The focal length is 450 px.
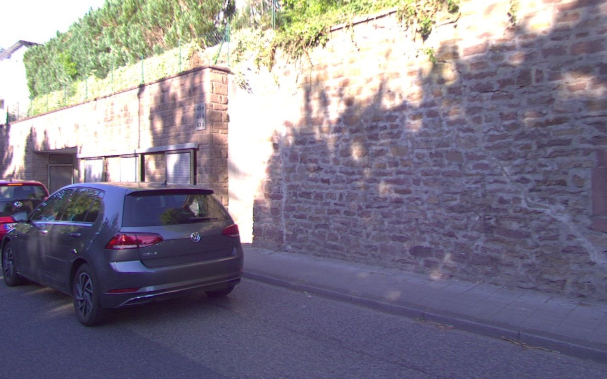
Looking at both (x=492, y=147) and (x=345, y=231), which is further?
(x=345, y=231)

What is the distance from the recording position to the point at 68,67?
1877cm

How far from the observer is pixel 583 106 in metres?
4.79

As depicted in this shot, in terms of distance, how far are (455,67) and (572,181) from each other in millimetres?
2014

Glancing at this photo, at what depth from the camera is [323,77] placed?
24.4 feet

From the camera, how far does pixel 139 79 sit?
14514mm

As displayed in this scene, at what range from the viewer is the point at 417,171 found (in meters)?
6.29

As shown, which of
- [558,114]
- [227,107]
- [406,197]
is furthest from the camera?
[227,107]

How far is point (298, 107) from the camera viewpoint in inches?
309

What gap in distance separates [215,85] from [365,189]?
197 inches

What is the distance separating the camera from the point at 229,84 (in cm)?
1054

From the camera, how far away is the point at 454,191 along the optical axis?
593cm

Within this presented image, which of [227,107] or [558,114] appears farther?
[227,107]

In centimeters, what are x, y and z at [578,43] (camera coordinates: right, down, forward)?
(309, -160, 475)

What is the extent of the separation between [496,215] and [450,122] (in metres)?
1.33

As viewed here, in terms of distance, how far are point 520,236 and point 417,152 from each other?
1752mm

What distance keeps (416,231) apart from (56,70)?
65.3 ft

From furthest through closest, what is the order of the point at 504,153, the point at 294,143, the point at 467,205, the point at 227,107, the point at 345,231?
the point at 227,107, the point at 294,143, the point at 345,231, the point at 467,205, the point at 504,153

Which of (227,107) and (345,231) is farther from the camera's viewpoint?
(227,107)

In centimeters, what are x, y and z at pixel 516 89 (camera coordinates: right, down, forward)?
(260, -118, 525)

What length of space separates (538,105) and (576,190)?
3.45ft

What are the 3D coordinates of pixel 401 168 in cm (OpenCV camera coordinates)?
(144, -30, 649)

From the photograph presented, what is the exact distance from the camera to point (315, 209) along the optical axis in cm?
780
